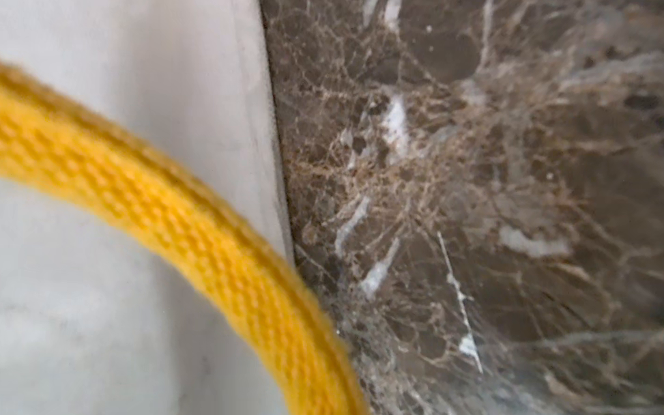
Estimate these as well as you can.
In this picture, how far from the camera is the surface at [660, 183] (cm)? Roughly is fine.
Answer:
Estimated at 8 cm.
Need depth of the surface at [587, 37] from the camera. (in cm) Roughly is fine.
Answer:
That's 9 cm.
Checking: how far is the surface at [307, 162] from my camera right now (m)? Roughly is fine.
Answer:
Roughly 0.16 m from the viewpoint.
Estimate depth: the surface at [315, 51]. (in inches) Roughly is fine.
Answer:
The depth is 6 in.
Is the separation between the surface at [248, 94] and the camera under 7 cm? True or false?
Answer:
False
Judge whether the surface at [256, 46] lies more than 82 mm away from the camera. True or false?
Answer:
True
